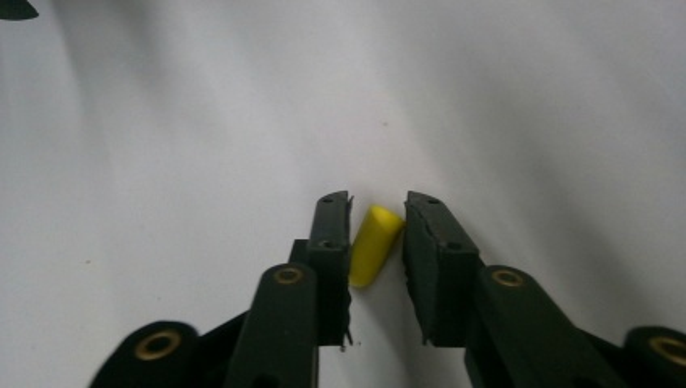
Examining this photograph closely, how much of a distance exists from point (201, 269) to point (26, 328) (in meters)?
0.07

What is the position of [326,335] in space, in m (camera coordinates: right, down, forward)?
(-0.003, 0.029, 0.072)

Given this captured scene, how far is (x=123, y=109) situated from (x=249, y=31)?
63 mm

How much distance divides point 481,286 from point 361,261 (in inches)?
1.43

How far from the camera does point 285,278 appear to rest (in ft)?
0.22

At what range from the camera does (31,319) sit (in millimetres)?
130

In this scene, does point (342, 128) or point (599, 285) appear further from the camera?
point (342, 128)

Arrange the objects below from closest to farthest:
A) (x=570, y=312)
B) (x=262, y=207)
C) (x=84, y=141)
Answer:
(x=570, y=312) < (x=262, y=207) < (x=84, y=141)

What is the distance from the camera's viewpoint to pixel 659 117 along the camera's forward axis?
0.11 meters

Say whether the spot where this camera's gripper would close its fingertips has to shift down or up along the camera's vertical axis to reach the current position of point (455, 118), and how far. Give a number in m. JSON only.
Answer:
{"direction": "up", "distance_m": 0.033}

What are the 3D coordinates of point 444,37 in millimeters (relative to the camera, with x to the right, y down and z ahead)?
(38, -59, 133)

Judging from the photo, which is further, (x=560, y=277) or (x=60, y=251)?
(x=60, y=251)

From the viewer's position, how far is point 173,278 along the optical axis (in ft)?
0.41

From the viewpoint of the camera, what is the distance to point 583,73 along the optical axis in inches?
4.71

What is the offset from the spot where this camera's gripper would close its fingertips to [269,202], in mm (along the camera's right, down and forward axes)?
(-35, -3, 14)

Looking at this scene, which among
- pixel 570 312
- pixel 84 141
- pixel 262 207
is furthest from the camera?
pixel 84 141

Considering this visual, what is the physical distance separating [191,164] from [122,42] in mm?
76

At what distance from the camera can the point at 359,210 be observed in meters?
0.12

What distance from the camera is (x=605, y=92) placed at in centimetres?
11.7

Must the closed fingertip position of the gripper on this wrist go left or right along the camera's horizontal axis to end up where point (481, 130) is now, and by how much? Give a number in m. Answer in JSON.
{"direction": "right", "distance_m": 0.039}

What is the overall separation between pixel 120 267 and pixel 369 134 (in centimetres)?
10.4

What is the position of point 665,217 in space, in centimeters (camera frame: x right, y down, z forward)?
(9.6, 0.7, 10.4)

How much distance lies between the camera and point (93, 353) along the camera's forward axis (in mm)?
122

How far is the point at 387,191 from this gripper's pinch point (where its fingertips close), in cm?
1.2

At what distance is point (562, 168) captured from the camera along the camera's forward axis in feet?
0.37

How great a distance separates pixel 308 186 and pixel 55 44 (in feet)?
0.49

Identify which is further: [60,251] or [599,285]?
[60,251]
